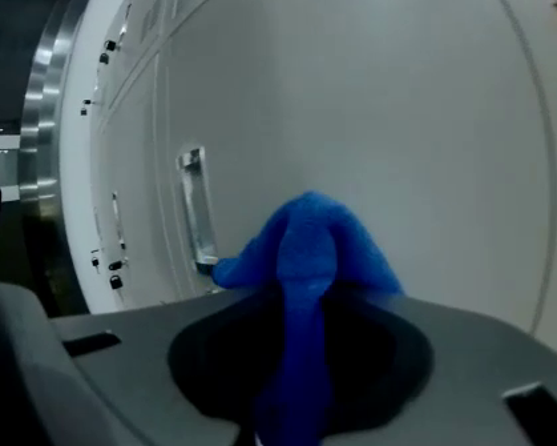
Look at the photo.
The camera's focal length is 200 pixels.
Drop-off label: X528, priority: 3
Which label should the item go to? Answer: X528
I want to know how far the white door at pixel [410, 111] is from the camera. Answer: The camera depth at the white door at pixel [410, 111] is 6.6 cm.
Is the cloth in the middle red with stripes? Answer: No, the cloth is plain blue.
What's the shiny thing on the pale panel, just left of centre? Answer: A metal handle
How much farther than the cloth at pixel [306, 249] is the handle at pixel [193, 204] from the camera? Answer: The handle at pixel [193, 204] is more remote from the camera than the cloth at pixel [306, 249] by 7.7 cm.
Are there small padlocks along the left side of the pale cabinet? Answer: Yes, several small dark padlocks are there.
